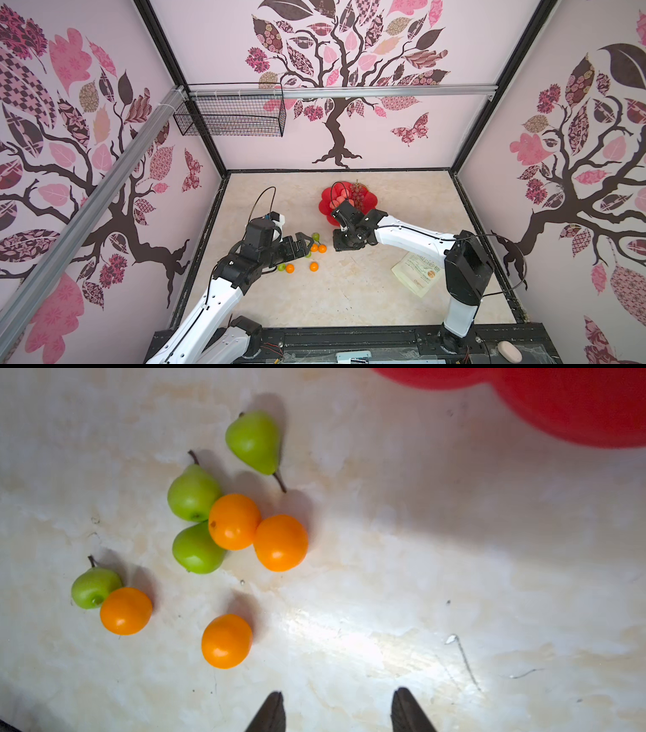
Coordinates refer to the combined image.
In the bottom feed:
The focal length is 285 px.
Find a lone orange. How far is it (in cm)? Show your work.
Position in the image: (226, 641)
Edges: (208, 625), (245, 658)
Apparent size = sqrt((245 - 208)^2 + (658 - 625)^2) = 50 px
Real size: about 3.2 cm
Depth = focal length * real size / apparent size = 285 * 3.2 / 50 = 18.2 cm
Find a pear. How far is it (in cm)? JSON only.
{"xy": [95, 587], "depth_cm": 21.5}
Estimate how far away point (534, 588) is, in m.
0.155
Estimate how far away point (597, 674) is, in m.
0.152
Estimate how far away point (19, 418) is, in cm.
24.4
